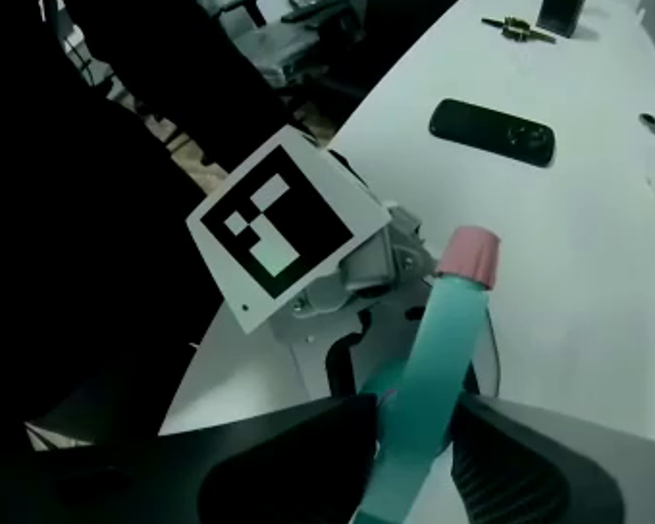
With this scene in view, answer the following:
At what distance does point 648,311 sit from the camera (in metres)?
0.181

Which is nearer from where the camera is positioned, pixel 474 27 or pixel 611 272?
pixel 611 272

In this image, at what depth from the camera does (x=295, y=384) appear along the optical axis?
0.855 feet

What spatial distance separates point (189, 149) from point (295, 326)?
1.939 meters

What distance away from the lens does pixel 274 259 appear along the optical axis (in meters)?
0.138

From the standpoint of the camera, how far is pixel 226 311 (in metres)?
0.311

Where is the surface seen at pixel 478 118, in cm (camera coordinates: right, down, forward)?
(19.2, -19.5, 32.7)

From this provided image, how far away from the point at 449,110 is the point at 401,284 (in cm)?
31.2

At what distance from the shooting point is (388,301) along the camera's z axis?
16.0 cm

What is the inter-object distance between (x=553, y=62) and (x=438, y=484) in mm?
689

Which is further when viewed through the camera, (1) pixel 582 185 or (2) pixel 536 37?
(2) pixel 536 37

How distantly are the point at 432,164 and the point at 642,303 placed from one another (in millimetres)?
291

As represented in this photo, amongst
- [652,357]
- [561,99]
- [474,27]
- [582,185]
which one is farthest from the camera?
[474,27]

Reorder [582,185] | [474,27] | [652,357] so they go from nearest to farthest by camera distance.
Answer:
[652,357] < [582,185] < [474,27]

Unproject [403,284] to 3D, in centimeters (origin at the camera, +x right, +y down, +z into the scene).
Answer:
(4.1, 1.2, 15.5)

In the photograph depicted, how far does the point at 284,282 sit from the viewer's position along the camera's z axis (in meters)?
0.141

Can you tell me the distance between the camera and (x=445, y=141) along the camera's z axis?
1.097 ft

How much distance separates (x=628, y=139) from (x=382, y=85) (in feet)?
1.336

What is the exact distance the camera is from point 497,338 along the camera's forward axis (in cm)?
22.4

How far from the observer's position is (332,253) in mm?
133

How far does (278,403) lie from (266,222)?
0.624ft

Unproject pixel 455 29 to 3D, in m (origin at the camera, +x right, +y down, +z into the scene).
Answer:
(0.238, -0.495, 0.470)

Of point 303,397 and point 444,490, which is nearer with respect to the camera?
point 444,490
